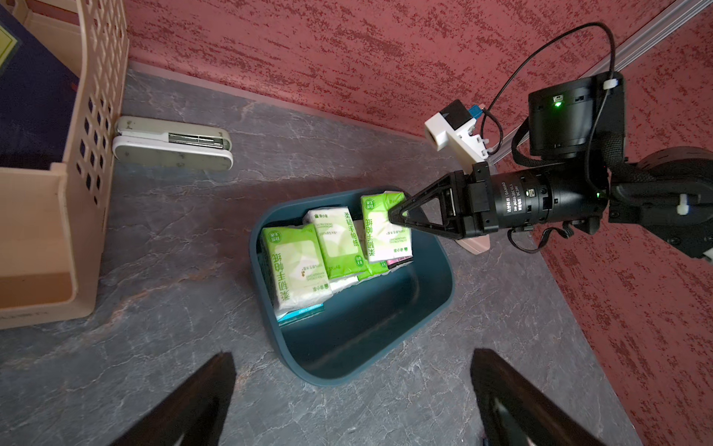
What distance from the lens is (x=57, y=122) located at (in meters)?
0.206

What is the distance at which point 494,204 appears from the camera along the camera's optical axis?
239 millimetres

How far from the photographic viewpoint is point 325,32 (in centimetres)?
36.9

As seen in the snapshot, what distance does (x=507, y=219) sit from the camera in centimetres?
25.2

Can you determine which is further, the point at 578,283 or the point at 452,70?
the point at 578,283

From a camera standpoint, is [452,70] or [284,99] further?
[452,70]

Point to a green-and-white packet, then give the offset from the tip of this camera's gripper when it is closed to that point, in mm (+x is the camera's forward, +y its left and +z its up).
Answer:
(386, 232), offset (209, -39, 38)

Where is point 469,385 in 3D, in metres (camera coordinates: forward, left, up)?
(0.350, -0.161, -0.215)

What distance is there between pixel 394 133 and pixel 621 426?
0.705m

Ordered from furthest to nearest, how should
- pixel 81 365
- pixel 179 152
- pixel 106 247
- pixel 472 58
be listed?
pixel 472 58 → pixel 179 152 → pixel 106 247 → pixel 81 365

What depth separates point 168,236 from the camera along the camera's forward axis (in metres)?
0.248

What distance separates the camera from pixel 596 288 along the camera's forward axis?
0.600 m

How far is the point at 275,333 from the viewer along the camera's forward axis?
19.8 cm

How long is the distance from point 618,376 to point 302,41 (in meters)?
0.912

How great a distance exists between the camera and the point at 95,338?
193 mm

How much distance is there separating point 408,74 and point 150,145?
42.0 centimetres

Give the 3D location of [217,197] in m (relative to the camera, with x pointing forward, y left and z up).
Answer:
(0.289, 0.157, 0.025)

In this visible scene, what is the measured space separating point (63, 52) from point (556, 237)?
0.967 meters
